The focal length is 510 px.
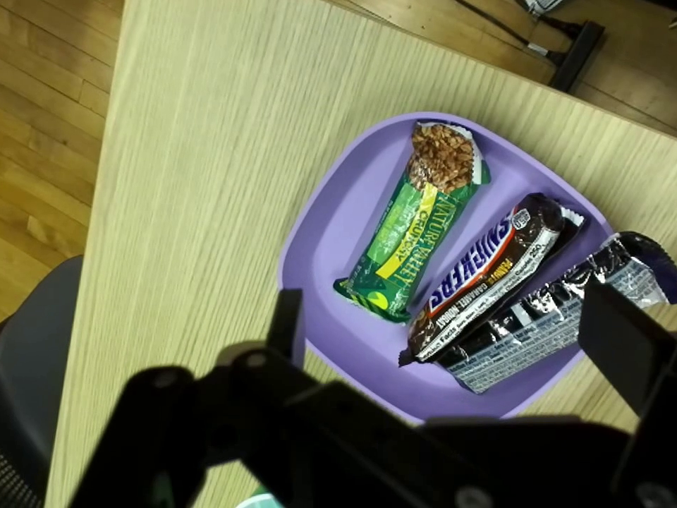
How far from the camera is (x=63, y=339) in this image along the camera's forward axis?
0.847 m

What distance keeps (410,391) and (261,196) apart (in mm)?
170

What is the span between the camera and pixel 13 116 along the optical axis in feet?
4.185

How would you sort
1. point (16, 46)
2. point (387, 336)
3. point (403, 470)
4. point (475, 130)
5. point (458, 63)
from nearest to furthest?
point (403, 470), point (475, 130), point (458, 63), point (387, 336), point (16, 46)

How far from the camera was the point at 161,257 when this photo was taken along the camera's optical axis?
39.7 cm

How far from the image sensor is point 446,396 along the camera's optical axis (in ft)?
1.165

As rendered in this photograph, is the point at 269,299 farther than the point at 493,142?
Yes

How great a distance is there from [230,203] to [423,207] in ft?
0.469

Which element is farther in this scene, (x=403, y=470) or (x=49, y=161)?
(x=49, y=161)

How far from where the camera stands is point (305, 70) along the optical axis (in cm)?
31.9

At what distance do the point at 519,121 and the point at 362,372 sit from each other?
7.51 inches

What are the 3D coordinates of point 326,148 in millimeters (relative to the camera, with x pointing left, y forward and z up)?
(7, 332, 68)

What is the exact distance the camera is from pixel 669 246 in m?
0.294

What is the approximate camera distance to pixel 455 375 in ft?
1.091

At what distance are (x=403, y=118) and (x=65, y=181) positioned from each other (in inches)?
49.17

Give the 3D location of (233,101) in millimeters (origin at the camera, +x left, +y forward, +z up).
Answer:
(69, 339, 101)

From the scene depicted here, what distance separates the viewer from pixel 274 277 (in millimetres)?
375

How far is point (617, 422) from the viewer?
1.106 feet

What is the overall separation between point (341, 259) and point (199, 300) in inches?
4.88

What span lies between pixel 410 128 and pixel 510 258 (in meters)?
0.095

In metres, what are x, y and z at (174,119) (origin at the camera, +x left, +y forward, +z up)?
(0.113, 0.356, 0.093)

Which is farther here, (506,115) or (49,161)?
(49,161)

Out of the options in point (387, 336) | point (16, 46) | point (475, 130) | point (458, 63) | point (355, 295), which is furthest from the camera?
point (16, 46)
